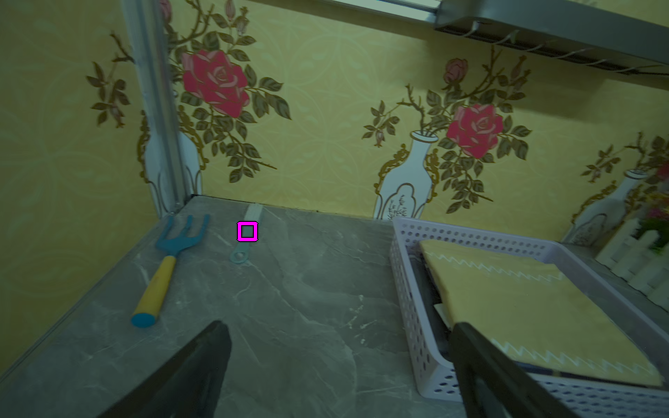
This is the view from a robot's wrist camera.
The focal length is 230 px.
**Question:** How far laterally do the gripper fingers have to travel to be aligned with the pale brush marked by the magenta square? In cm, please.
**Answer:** left: 17.5

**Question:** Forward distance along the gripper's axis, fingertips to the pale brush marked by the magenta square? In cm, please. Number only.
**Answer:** 32.7

